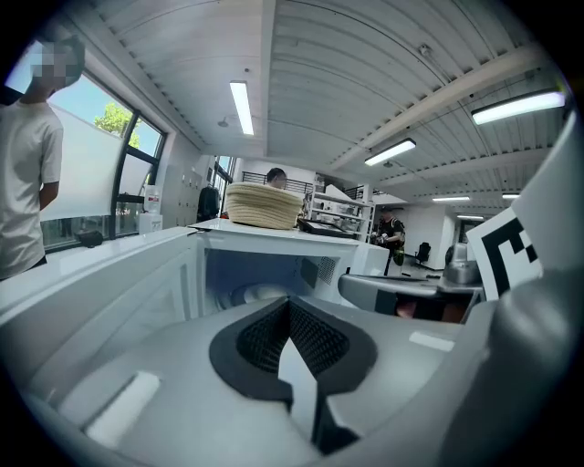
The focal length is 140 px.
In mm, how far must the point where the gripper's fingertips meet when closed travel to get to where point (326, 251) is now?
193

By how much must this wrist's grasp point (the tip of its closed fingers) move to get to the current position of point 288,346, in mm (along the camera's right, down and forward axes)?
(-10, 216, 158)

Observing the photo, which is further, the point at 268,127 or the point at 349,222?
the point at 349,222

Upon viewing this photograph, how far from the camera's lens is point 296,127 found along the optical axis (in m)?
2.179

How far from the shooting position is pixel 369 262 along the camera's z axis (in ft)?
0.964

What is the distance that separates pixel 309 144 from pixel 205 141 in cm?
271.7

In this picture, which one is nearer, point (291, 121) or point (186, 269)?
point (186, 269)

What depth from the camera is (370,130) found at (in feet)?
6.103

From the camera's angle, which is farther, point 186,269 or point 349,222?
point 349,222

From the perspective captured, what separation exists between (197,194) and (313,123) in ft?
9.470

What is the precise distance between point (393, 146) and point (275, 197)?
2.500 meters

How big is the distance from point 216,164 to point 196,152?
4.827 feet

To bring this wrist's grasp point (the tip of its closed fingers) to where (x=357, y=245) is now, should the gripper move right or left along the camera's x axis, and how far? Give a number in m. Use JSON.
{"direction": "right", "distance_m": 0.157}

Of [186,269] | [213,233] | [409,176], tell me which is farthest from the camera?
[409,176]

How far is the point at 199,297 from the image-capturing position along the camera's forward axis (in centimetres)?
20.7

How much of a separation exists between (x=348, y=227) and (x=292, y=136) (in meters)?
2.594

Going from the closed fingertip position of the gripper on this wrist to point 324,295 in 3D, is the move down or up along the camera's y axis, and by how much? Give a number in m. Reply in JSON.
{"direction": "down", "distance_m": 0.119}

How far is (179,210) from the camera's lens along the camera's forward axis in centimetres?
225.3

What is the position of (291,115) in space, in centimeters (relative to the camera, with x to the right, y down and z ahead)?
(3.0, -192.9, 187.6)

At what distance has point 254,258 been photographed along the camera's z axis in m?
0.462

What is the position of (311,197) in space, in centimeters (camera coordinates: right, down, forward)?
(53.4, -83.8, 327.8)

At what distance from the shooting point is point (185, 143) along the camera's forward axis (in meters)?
2.411

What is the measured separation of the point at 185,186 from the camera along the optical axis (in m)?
2.325

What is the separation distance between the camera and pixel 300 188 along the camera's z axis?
5.473m

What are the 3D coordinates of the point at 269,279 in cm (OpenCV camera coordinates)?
(-7.4, 17.6, 48.5)

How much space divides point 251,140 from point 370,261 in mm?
3620

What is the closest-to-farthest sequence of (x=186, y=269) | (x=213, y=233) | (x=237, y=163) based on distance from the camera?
(x=186, y=269) → (x=213, y=233) → (x=237, y=163)
